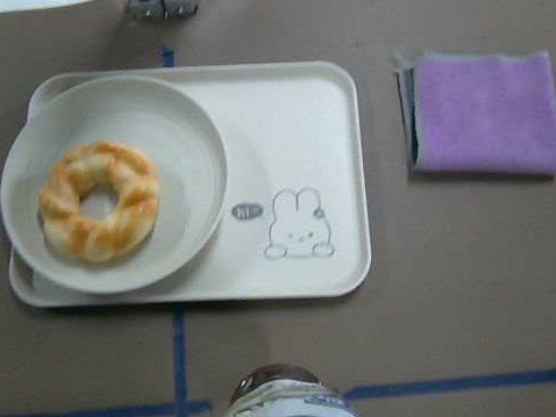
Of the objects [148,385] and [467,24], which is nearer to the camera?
[148,385]

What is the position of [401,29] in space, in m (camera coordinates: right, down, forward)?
(0.122, -0.177, 0.544)

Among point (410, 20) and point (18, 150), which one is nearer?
point (18, 150)

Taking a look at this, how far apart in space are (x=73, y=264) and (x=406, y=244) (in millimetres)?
286

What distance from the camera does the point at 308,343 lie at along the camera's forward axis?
0.44 meters

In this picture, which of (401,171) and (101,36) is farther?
(101,36)

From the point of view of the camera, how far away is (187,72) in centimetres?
51.9

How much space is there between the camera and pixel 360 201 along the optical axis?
1.572 feet

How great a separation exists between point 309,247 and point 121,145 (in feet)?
0.61

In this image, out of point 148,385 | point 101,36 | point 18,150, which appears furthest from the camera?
point 101,36

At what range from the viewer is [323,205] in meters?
0.48

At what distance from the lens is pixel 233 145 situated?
50.0cm

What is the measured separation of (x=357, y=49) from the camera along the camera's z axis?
537mm

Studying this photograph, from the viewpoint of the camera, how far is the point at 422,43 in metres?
0.54

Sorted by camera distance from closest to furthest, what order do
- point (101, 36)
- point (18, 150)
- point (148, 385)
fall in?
point (148, 385) < point (18, 150) < point (101, 36)

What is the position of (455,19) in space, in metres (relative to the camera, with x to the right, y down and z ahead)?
(0.175, -0.188, 0.548)

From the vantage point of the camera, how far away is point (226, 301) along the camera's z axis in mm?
452

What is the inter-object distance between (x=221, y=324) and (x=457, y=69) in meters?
0.32

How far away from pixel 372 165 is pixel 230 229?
0.14 m

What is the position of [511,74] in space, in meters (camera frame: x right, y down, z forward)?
(0.215, -0.123, 0.511)

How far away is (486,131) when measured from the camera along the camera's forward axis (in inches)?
19.16

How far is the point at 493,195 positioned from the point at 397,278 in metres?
0.12

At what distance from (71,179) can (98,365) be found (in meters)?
0.16
